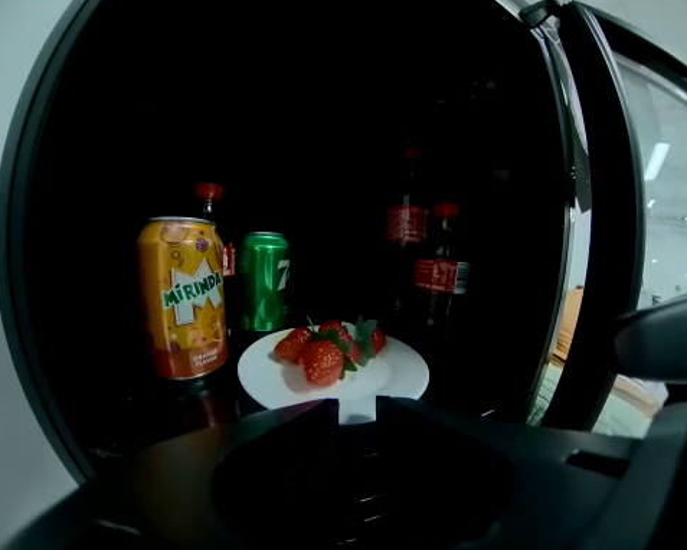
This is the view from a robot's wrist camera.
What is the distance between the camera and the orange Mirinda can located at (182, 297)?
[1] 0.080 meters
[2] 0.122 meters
2
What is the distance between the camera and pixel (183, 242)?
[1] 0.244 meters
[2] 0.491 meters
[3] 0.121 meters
3
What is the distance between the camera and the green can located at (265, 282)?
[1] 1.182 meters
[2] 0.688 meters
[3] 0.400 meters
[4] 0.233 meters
4
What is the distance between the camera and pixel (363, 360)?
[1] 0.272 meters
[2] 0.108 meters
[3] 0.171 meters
3
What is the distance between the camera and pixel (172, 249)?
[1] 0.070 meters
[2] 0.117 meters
2
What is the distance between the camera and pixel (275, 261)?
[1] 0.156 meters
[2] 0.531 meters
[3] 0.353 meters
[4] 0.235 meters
4
